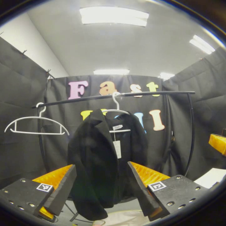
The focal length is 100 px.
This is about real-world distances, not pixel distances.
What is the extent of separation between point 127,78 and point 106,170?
1.418 metres

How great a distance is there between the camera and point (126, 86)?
1.373m

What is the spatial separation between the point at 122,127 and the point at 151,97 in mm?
992

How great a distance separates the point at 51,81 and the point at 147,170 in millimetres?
1588

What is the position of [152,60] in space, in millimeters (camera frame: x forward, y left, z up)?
(2238, -1123, 1594)

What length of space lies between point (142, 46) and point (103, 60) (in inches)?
45.53

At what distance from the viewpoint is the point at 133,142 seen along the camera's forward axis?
44.4cm

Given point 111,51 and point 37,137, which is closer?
point 37,137

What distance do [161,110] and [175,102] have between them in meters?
0.238

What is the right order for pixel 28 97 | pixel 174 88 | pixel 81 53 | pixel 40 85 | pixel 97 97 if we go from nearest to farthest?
1. pixel 97 97
2. pixel 28 97
3. pixel 40 85
4. pixel 174 88
5. pixel 81 53

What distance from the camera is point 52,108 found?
1109 mm

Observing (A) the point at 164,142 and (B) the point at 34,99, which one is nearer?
(B) the point at 34,99

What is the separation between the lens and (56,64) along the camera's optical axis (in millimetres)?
1756

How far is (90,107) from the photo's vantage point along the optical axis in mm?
1215

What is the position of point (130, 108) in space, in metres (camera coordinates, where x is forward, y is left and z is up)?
(1.236, -0.214, 0.064)

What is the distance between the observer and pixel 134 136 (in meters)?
0.453

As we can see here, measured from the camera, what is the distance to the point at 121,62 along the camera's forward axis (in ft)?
8.237

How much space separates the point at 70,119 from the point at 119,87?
0.814m

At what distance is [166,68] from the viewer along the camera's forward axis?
2397 mm

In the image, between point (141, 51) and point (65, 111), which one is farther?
point (141, 51)

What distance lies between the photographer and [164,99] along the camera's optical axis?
49.49 inches

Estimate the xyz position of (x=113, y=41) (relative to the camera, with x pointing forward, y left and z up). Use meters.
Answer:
(1.743, -0.077, 1.849)

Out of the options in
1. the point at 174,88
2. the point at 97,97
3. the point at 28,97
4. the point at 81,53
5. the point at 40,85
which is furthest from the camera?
the point at 81,53
